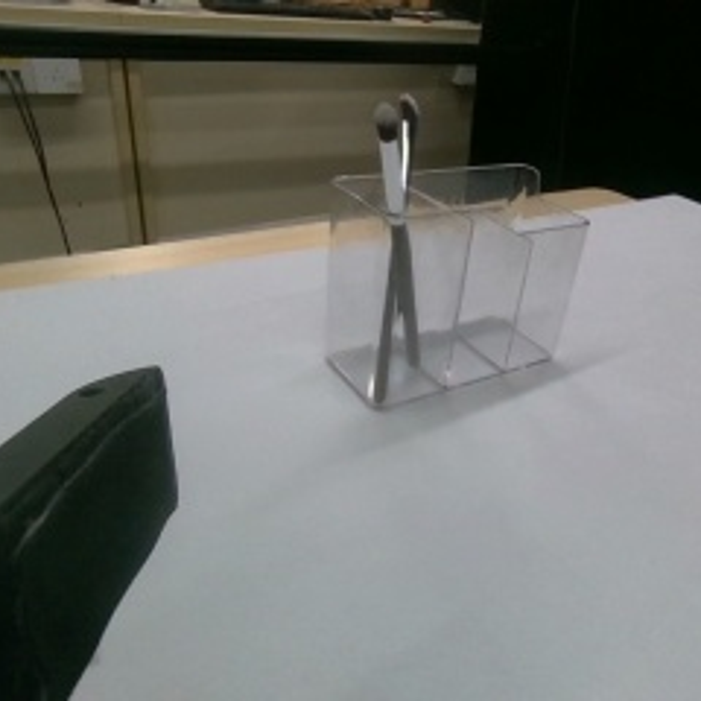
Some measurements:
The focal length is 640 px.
In this image, is the organiser narrower than 70 mm?
1) No
2) Yes
Answer: 1
What's the camera depth reading for the brushes?
1) 271 mm
2) 168 mm
3) 104 mm
4) 439 mm
Answer: 1
